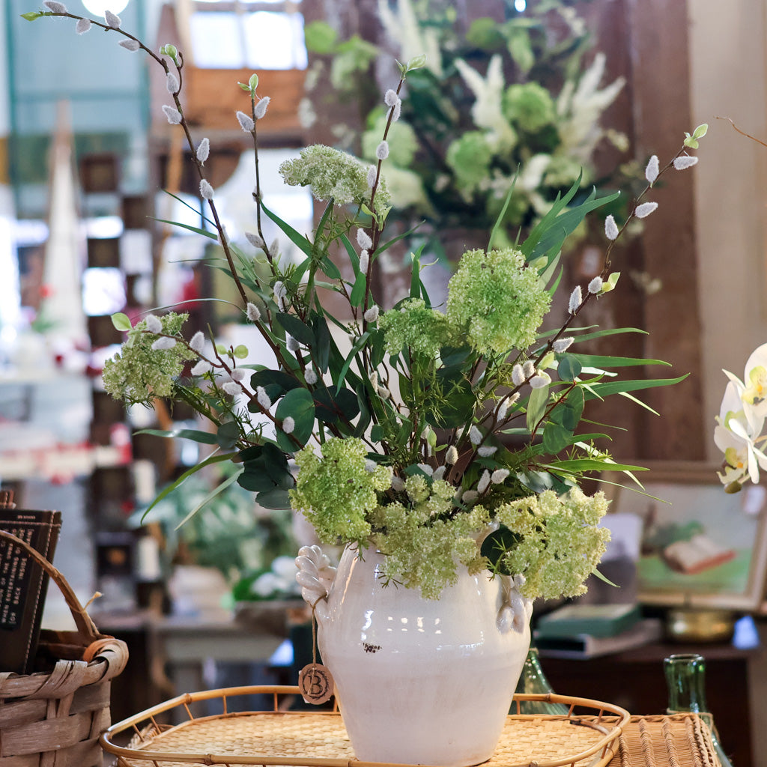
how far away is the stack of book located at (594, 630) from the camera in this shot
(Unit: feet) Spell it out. eight feet
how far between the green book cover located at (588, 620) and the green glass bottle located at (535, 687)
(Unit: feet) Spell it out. two feet
